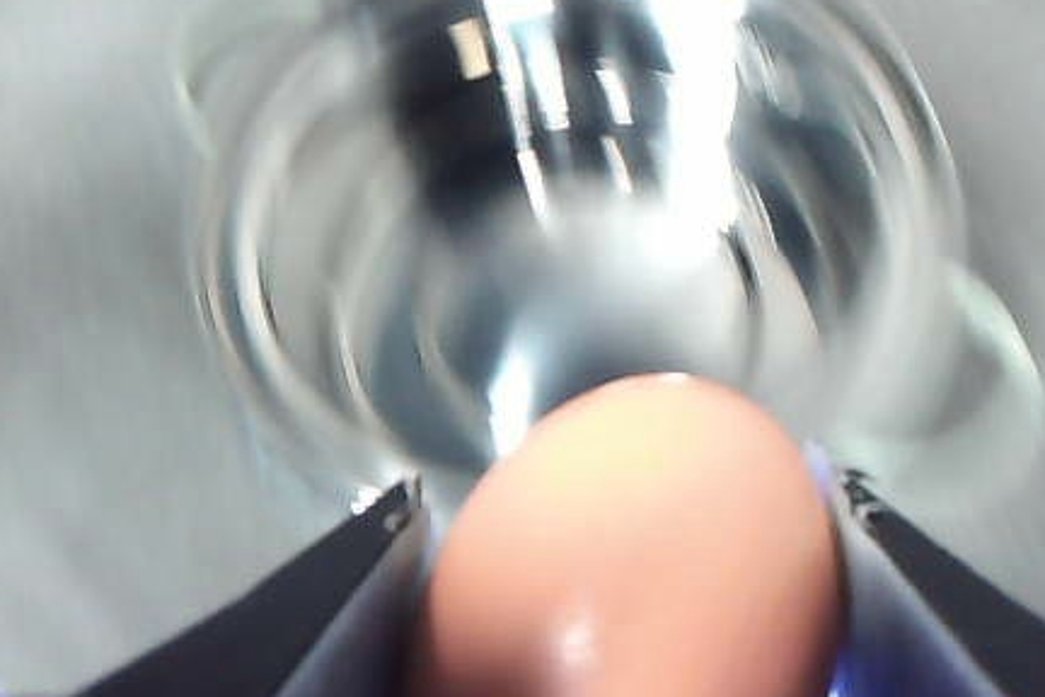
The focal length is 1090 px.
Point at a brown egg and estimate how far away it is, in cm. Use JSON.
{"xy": [630, 620], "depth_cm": 9.8}
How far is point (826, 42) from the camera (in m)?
0.354
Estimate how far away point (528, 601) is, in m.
0.101
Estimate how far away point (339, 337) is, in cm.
39.7
